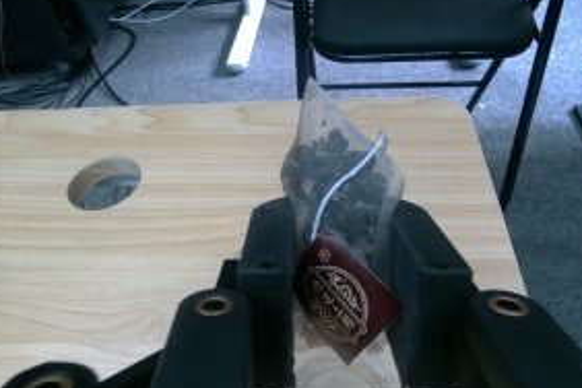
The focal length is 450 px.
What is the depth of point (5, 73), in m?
1.483
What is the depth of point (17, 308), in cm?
24.3
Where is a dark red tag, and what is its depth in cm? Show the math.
Location: (349, 304)
Opposite edges: (302, 257), (376, 335)
Apparent size = √((376 − 302)² + (335 − 257)²) = 108 px
Real size ≈ 2.1 cm
Depth = focal length × real size ÷ apparent size = 450 × 2.1 ÷ 108 = 8.8 cm
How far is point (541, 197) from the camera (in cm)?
103.0
